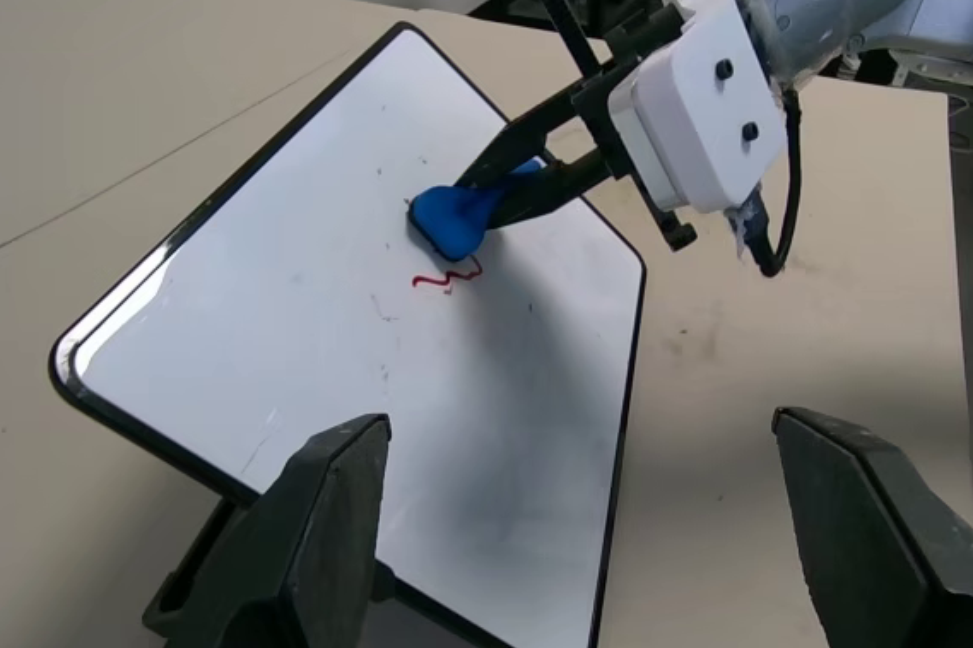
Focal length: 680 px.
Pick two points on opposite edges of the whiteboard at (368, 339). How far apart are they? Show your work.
True size: about 19.7 cm
Edges: (229, 196), (601, 579)
Size in the image = sqrt((601 - 229)^2 + (579 - 196)^2) = 534 px
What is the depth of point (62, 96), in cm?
56.3
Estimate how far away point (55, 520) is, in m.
0.276
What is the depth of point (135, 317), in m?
0.187
